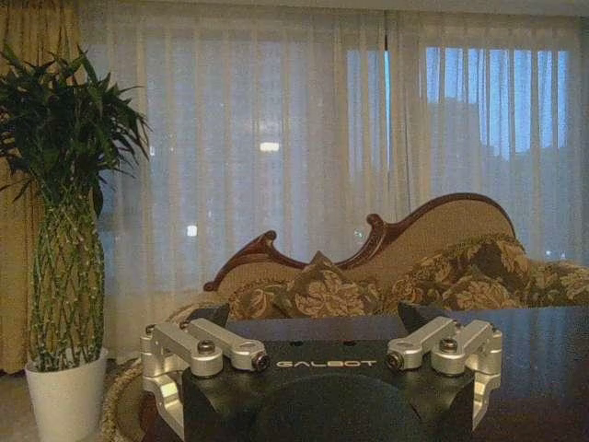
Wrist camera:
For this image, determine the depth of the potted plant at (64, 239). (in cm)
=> Approx. 164.0 centimetres
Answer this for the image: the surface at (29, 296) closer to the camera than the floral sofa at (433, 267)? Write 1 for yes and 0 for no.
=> 0
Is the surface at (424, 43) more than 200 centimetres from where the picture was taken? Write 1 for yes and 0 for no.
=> 1
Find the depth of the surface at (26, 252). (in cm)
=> Approx. 221.6 centimetres
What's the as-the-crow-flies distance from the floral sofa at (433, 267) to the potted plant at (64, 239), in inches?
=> Approx. 67.5 inches
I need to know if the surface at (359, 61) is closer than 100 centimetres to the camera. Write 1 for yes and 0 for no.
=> 0
